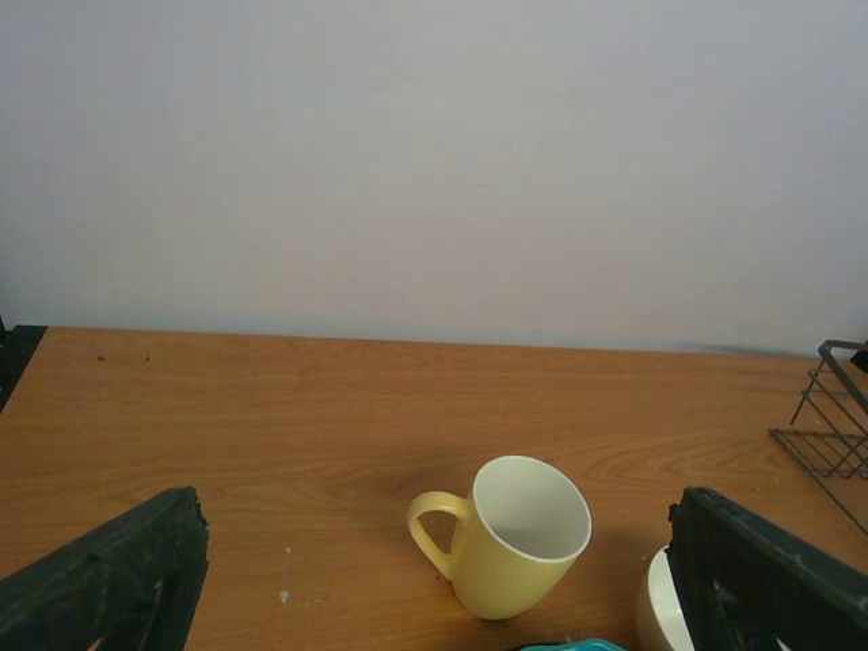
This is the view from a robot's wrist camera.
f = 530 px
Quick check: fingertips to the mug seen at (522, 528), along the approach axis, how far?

21.9 cm

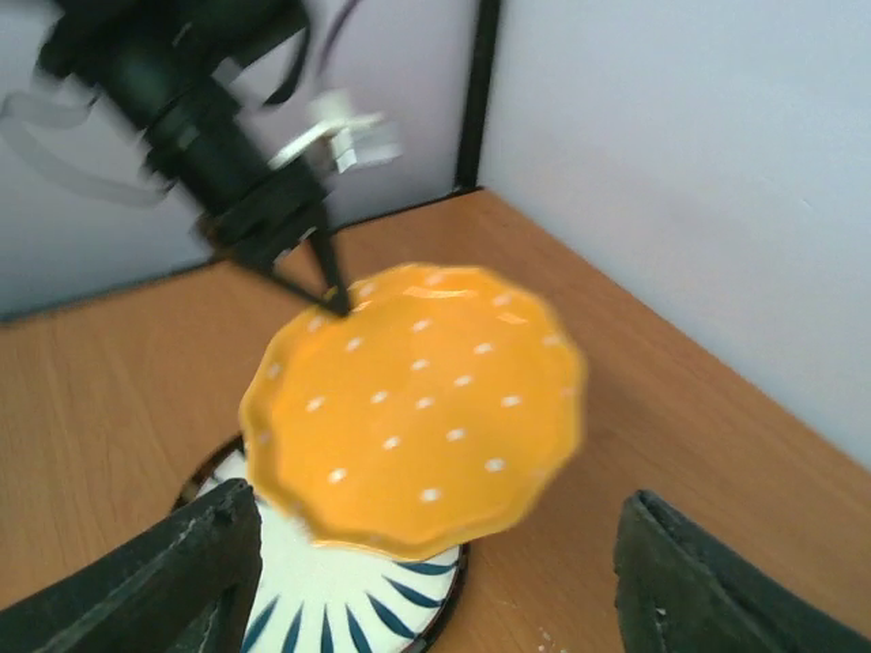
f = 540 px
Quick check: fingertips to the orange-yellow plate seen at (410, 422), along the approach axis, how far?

17.2 cm

